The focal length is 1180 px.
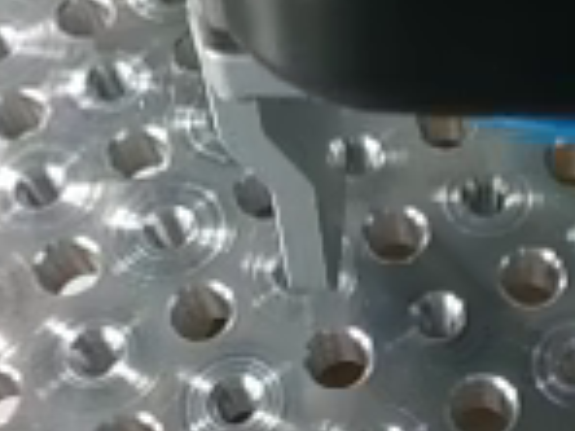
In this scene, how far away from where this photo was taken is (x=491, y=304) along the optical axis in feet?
0.51

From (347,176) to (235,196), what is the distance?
16 mm

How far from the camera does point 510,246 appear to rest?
161 mm

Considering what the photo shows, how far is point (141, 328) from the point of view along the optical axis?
0.533 ft

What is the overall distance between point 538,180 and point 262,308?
0.04 m

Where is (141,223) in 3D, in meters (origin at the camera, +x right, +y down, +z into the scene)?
(-0.020, 0.001, 0.171)

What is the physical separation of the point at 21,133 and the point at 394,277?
6.1cm

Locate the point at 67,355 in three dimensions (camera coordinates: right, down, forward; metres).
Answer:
(-0.029, 0.018, 0.162)

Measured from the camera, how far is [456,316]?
158mm

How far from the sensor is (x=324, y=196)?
146mm

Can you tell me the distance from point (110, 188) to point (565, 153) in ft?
0.21

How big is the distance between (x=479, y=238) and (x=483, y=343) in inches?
0.63

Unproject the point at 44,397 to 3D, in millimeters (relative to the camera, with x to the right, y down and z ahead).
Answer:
(-31, 24, 159)

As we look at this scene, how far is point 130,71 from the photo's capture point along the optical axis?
0.18 meters

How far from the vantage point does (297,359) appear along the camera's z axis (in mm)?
157

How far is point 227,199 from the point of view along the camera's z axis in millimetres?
171

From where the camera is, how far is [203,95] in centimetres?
18.1

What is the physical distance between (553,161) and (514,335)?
29 mm
